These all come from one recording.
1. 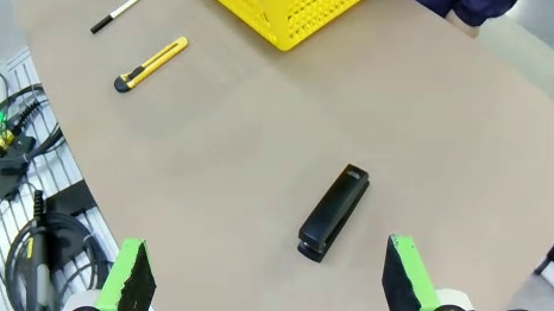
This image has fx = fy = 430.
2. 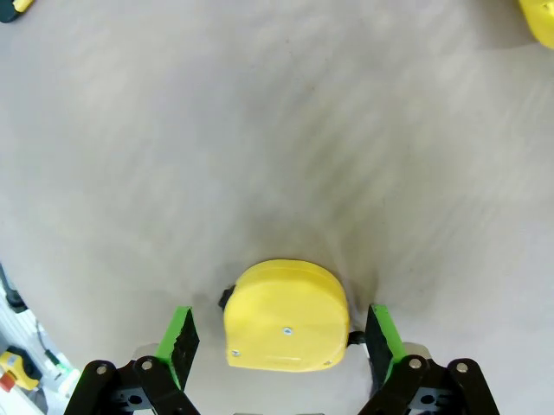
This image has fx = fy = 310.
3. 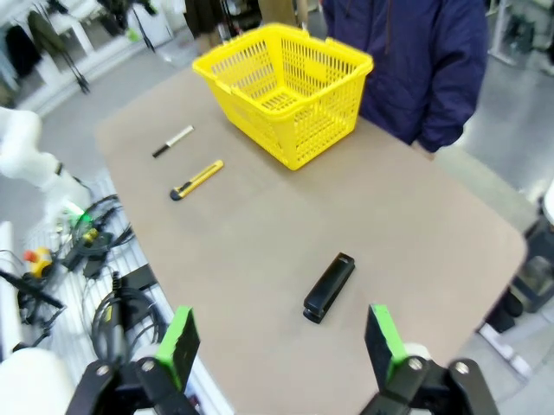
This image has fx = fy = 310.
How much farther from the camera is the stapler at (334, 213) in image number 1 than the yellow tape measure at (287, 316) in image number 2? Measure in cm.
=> 33.7 centimetres
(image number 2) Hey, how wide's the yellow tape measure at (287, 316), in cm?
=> 5.5 centimetres
